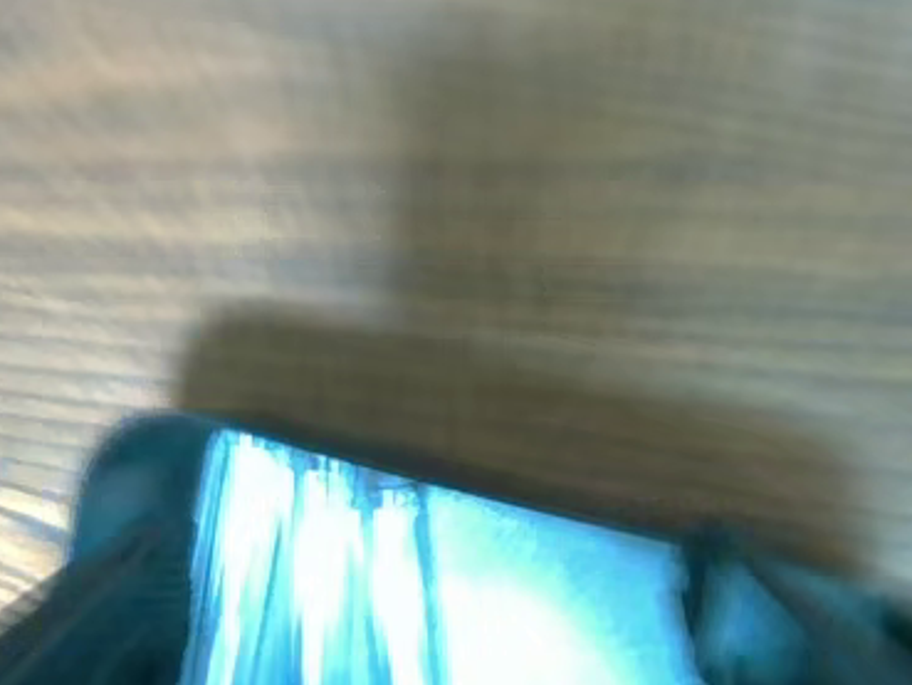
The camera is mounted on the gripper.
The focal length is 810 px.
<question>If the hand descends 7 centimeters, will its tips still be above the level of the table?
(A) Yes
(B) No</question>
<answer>(A) Yes</answer>
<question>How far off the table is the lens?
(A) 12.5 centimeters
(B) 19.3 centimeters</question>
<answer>(B) 19.3 centimeters</answer>
